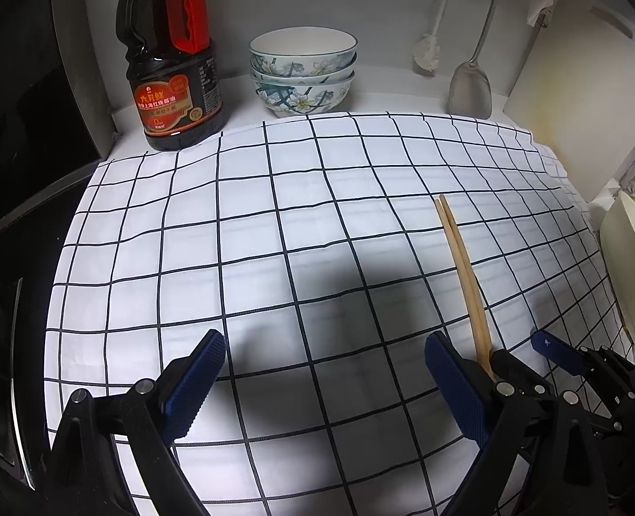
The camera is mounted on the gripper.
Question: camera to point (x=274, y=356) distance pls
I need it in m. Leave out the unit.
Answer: 0.146

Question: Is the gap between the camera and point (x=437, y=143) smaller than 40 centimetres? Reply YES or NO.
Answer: YES

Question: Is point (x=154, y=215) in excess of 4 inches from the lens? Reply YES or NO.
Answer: YES

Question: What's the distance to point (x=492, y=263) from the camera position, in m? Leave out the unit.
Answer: 0.191

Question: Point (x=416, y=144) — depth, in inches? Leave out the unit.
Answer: 10.1

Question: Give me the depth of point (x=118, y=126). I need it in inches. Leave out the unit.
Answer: 10.2

